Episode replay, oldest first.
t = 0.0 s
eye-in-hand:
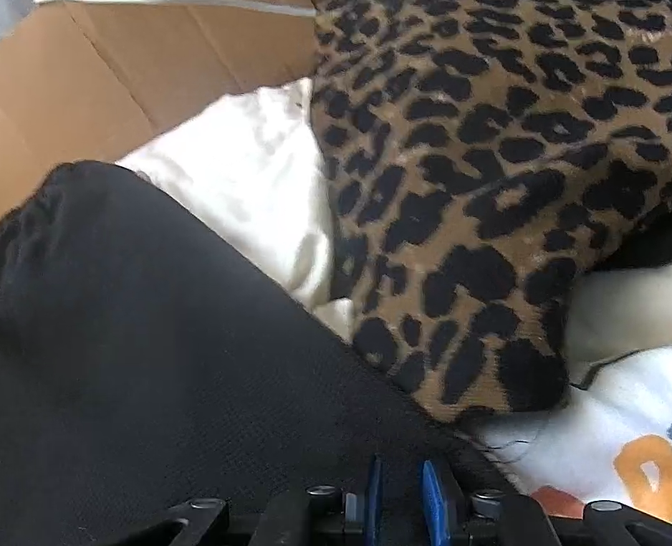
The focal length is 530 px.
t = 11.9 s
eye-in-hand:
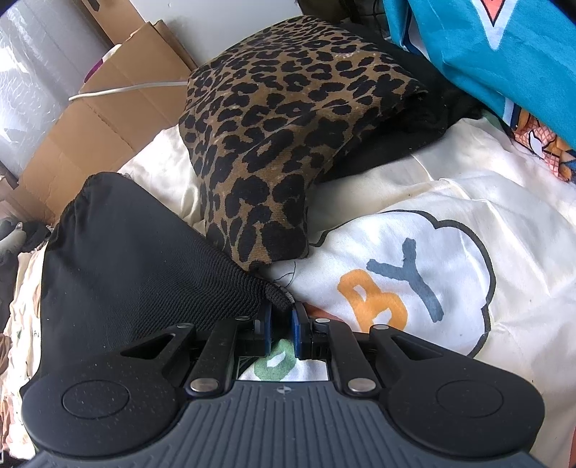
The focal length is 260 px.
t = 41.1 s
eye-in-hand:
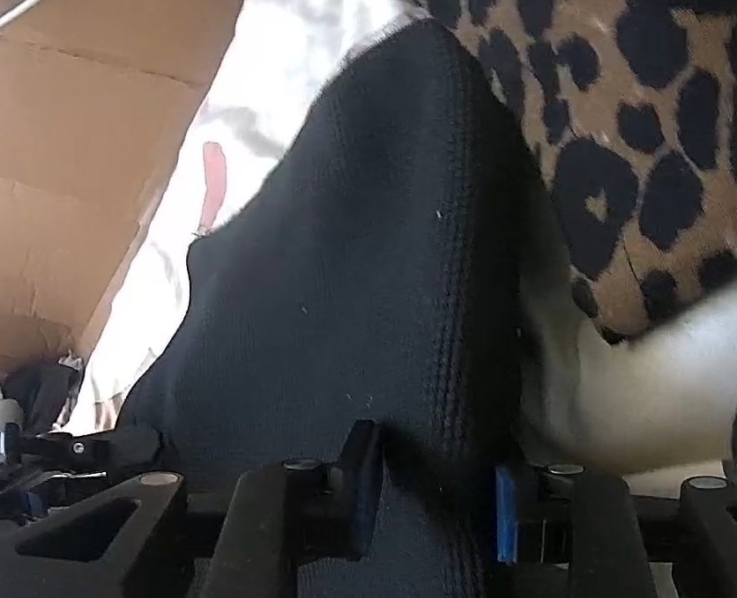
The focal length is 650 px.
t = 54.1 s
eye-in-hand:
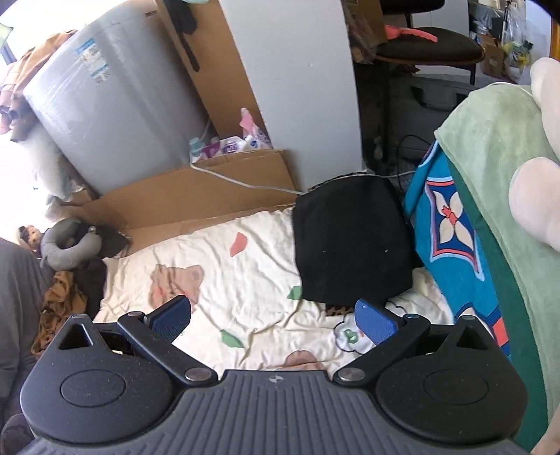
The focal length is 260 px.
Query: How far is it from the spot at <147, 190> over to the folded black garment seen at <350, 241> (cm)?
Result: The segment joining the spot at <147, 190> and the folded black garment seen at <350, 241> has a length of 68.5 cm.
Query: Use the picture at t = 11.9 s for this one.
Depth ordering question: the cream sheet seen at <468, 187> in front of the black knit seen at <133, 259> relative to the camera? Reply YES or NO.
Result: YES
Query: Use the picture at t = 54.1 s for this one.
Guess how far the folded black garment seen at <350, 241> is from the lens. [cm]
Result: Looking through the camera, the folded black garment seen at <350, 241> is about 59.5 cm away.
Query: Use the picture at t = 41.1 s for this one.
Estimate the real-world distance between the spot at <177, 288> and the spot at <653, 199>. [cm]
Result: The Euclidean distance from the spot at <177, 288> to the spot at <653, 199> measures 39.4 cm.
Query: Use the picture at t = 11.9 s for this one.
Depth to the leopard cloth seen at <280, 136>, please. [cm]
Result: The leopard cloth seen at <280, 136> sits 16.4 cm from the camera.
